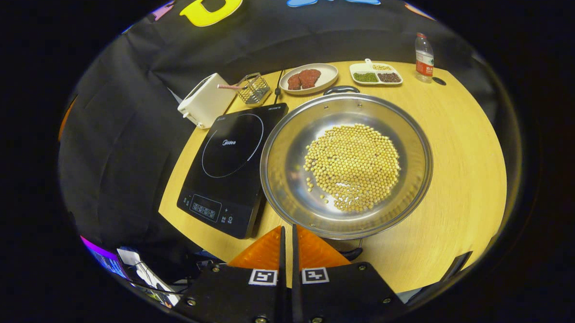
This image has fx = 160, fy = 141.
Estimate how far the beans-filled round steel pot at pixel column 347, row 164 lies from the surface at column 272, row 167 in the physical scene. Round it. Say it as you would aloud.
five inches
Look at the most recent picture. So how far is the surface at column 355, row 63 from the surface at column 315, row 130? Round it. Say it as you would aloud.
sixteen inches
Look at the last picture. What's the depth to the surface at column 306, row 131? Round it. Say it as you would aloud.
twelve inches
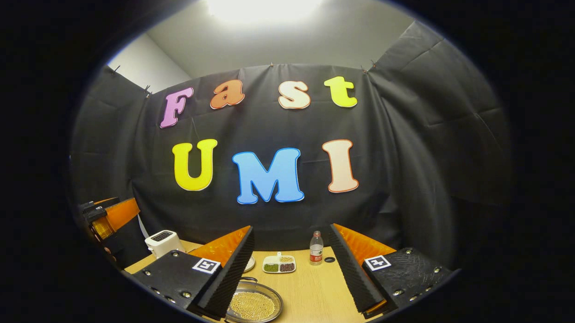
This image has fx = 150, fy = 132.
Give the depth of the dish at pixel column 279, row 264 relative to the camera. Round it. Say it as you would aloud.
twenty-two inches
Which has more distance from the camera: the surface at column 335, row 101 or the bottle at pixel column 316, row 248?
the surface at column 335, row 101
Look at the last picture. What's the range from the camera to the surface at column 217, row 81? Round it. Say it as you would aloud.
thirty-four inches
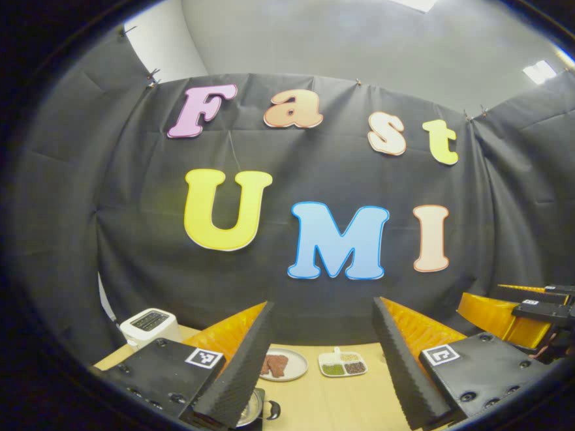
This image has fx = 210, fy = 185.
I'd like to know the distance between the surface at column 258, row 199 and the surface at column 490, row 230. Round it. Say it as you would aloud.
forty-seven inches
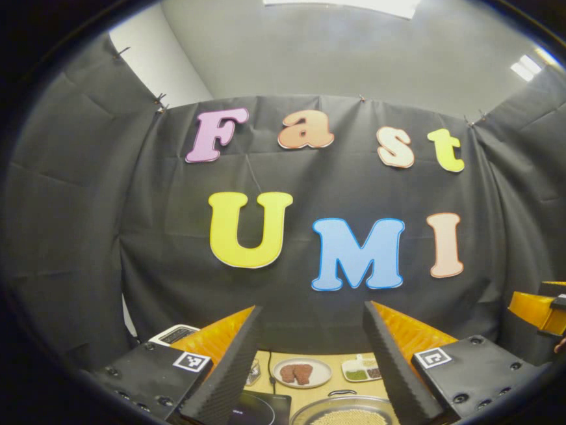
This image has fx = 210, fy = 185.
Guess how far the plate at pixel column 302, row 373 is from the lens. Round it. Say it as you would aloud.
twenty-one inches
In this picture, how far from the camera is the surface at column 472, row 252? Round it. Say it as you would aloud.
twenty-six inches
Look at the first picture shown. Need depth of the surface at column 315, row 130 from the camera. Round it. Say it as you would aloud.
twelve inches
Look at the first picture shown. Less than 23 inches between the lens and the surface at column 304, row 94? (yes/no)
yes
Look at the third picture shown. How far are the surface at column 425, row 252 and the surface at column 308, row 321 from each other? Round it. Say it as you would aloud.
twenty-three inches
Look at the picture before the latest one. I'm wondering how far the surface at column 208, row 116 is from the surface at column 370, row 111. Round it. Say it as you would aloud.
thirty-one inches
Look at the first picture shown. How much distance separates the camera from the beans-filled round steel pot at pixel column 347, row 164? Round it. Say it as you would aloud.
ten inches
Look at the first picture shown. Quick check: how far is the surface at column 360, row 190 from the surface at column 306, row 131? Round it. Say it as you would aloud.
six inches
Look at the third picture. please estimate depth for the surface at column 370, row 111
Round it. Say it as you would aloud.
thirty-three inches
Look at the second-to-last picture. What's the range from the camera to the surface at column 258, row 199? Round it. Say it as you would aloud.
thirty-one inches
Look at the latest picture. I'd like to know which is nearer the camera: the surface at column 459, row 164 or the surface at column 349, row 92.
the surface at column 459, row 164
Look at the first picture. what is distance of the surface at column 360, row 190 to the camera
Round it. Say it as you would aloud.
nine inches
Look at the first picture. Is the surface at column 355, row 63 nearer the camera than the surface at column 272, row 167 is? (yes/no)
no
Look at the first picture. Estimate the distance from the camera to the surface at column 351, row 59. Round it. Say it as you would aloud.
eighteen inches
